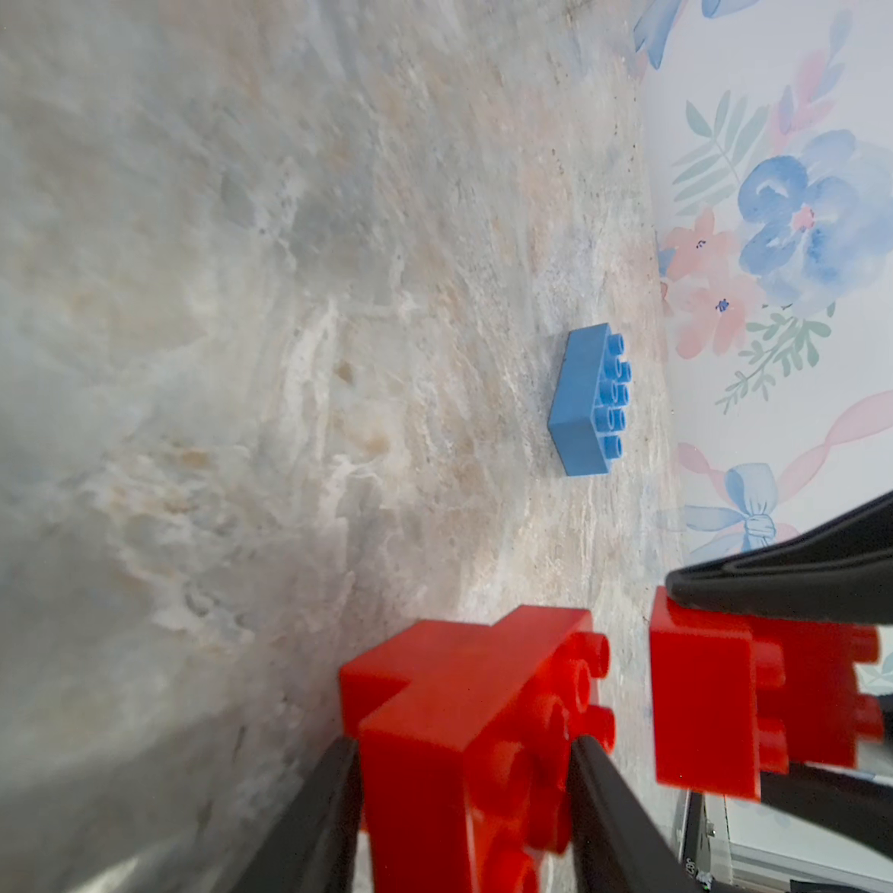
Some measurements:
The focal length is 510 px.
Q1. What would it take, sideways and vertically, for the arm to point at the blue brick seen at (589, 420)?
A1. right by 5.1 cm / up by 0.9 cm

Q2. how far is the red two-by-two brick seen at (467, 702) away from the gripper tips
A2. about 2.0 cm

Q3. i need the depth for the blue brick seen at (589, 420)
A3. about 20.8 cm

